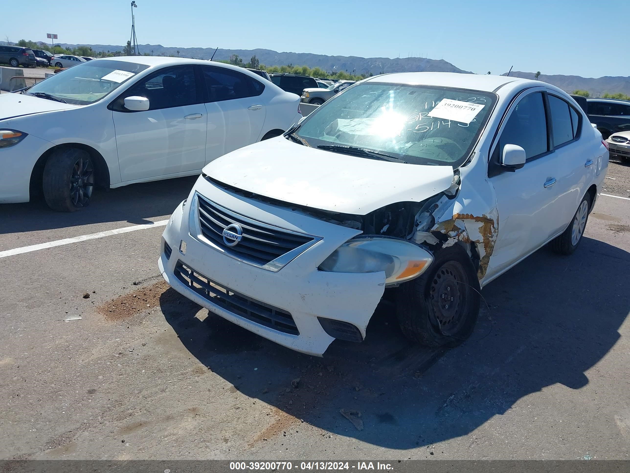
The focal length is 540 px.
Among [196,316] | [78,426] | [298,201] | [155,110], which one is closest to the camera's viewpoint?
[78,426]

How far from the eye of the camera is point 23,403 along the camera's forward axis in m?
2.85

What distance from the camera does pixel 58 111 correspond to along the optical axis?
5891 millimetres

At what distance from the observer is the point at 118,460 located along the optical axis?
8.27 ft

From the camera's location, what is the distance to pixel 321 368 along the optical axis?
342cm

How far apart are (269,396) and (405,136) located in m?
2.22

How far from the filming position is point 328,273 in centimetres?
306

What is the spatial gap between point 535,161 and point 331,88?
633 inches

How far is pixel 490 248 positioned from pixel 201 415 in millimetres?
2324

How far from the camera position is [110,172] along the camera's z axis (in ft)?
20.5

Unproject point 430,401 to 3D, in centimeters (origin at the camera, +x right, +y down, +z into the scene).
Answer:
(68, 98, 319)

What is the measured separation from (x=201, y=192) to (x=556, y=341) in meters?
2.89

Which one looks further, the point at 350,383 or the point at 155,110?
the point at 155,110

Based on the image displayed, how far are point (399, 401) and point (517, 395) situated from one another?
0.79 metres

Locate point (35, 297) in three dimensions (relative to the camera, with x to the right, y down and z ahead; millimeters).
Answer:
(-2097, 456, 4035)

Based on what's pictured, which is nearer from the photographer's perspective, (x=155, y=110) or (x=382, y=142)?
(x=382, y=142)

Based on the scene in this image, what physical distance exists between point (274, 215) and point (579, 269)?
4.00 meters

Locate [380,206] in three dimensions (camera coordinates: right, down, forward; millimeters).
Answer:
(391, -181, 3191)

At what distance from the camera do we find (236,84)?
298 inches

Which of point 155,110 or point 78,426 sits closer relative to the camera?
point 78,426

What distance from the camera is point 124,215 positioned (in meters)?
6.18

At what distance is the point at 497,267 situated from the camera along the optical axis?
4.21 meters

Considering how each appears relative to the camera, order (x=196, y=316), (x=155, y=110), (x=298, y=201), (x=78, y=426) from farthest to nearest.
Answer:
(x=155, y=110) → (x=196, y=316) → (x=298, y=201) → (x=78, y=426)
